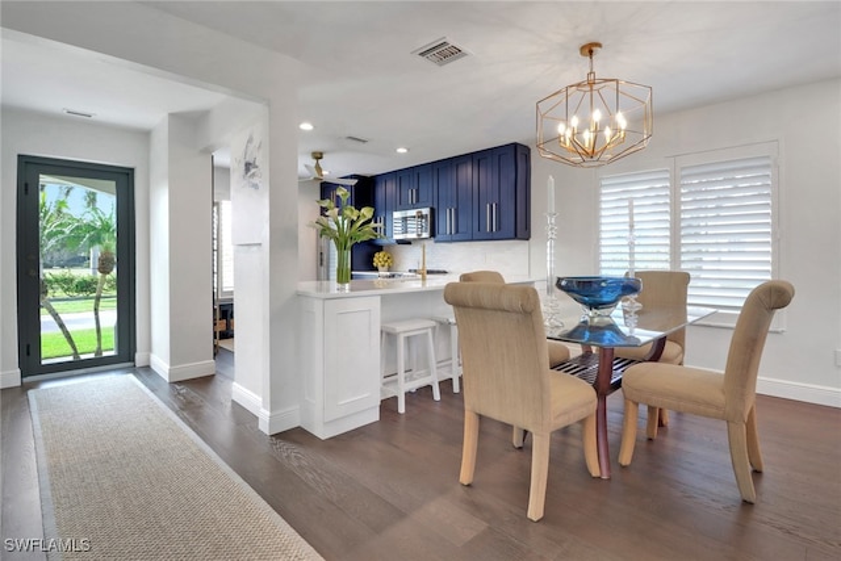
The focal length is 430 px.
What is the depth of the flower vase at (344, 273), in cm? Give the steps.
Edges: (344, 249), (343, 291)
True size ~ 32.5 cm
Size in pixels = sqrt((344 - 343)**2 + (291 - 249)**2) = 42 px
Depth = focal length * true size / size in pixels = 430 * 32.5 / 42 = 332.7 cm
